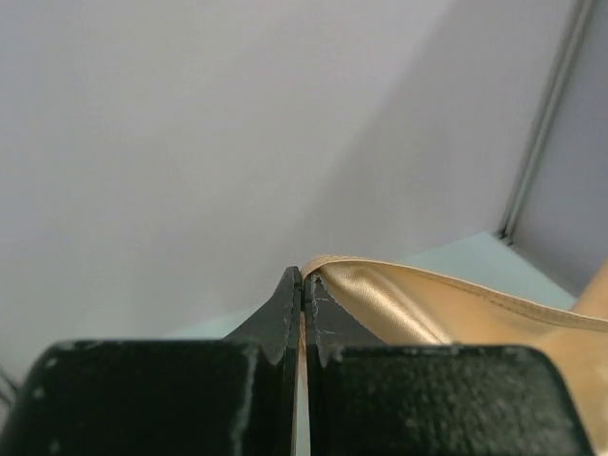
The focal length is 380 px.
Of the surface at [157, 89] and the cloth at [419, 304], the camera is farther from the surface at [157, 89].
In this image, the depth of the surface at [57, 169] is roughly 53.7 cm.
The surface at [558, 140] appears at a camera distance of 82.3 cm.
The distance of the cloth at [419, 304] from the surface at [157, 89] is about 50.3 cm.
Along the optical axis, the surface at [465, 263] is offset behind the surface at [312, 212] by 15.2 cm.
